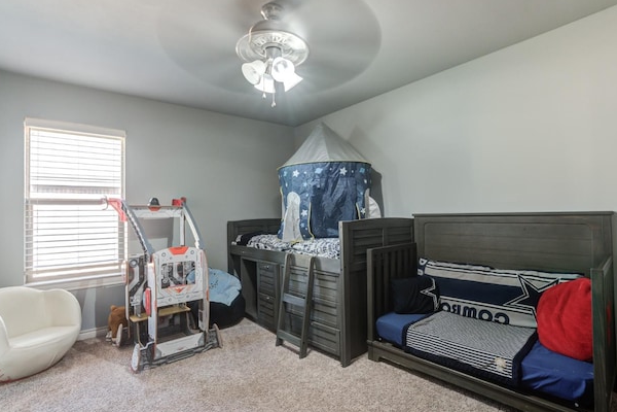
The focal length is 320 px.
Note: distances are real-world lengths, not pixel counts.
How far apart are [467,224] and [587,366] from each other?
134 centimetres

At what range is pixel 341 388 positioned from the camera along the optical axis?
221 cm

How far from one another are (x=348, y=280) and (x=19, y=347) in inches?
96.3

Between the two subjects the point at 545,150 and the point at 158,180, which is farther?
the point at 158,180

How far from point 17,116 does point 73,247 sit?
1282 millimetres

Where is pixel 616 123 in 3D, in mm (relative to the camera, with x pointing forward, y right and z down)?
(2144, 2054, -552)

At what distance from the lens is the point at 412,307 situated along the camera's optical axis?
102 inches

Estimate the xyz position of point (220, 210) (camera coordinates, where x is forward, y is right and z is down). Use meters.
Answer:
(4.16, -1.13, 0.06)

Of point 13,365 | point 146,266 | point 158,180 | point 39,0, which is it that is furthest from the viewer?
point 158,180

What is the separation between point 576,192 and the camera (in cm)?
230

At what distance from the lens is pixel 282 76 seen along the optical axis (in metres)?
2.18

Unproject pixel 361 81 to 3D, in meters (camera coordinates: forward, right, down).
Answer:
(3.24, 0.53, -1.25)

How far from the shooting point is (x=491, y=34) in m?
2.42

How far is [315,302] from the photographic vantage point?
2860 millimetres

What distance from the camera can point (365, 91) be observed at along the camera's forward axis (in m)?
3.50

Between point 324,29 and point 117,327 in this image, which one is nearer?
point 324,29

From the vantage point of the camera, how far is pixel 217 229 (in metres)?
4.11

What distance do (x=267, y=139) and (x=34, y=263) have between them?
2967mm

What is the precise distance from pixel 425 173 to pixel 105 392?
318 centimetres

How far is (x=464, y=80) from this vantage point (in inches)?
114

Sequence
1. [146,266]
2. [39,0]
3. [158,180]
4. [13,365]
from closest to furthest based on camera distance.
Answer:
1. [39,0]
2. [13,365]
3. [146,266]
4. [158,180]

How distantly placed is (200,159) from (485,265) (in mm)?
3298
